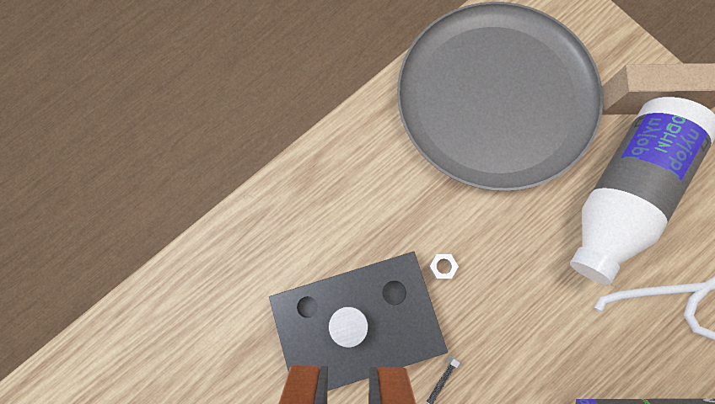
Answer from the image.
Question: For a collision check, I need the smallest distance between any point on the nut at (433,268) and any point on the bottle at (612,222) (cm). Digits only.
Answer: 8

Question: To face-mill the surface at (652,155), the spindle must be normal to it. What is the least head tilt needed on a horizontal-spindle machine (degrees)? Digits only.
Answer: 63

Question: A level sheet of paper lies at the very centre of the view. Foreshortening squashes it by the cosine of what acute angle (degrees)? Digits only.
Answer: 12

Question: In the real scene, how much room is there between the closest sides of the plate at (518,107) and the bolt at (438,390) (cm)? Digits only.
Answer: 13

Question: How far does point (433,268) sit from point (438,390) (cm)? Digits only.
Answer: 9

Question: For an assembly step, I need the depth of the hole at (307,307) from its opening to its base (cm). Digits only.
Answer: 1

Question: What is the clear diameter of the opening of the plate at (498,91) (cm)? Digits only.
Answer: 17

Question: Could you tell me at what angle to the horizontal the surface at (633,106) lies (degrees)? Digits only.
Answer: 90

